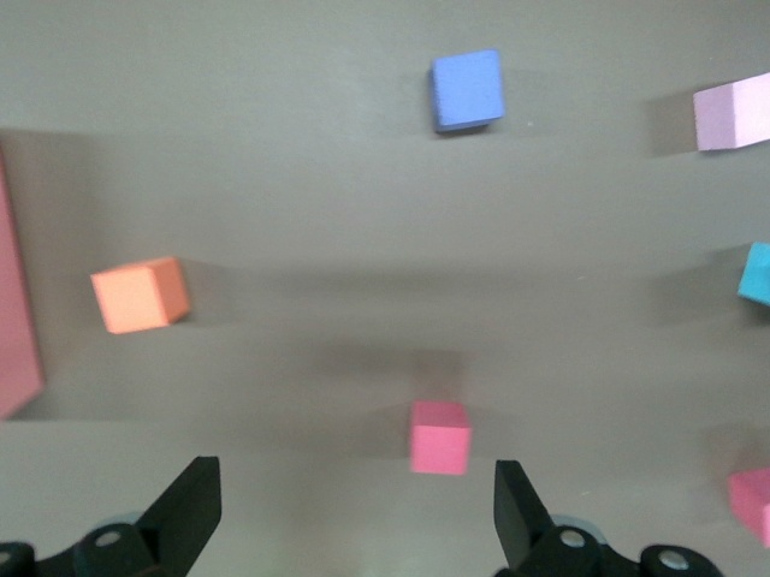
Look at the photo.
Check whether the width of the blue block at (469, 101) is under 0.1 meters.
yes
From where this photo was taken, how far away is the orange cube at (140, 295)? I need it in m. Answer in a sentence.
From where the picture was taken, the orange cube at (140, 295) is about 0.466 meters away.
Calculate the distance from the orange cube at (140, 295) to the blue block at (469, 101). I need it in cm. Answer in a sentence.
Measured point to point, the orange cube at (140, 295) and the blue block at (469, 101) are 37.1 centimeters apart.
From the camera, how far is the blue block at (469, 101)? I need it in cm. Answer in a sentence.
The blue block at (469, 101) appears at a camera distance of 42.4 centimeters.
